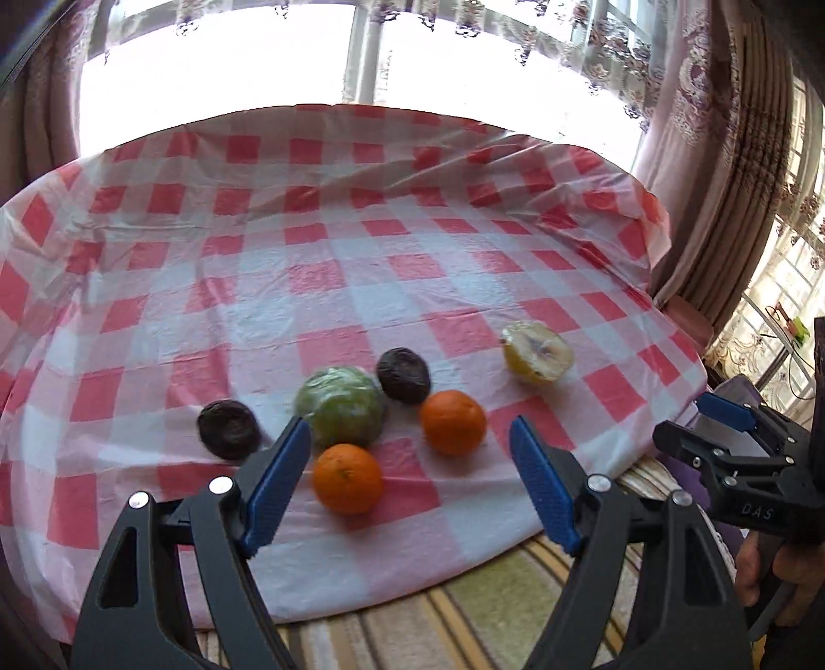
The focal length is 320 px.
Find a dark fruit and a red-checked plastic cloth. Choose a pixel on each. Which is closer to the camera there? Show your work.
Dark fruit: at (402, 373), depth ≈ 20.4 cm
Red-checked plastic cloth: at (176, 270), depth ≈ 29.8 cm
Depths: 20.4 < 29.8
Closer to the camera: dark fruit
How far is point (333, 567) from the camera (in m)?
0.133
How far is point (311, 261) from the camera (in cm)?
33.9
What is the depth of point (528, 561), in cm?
14.2
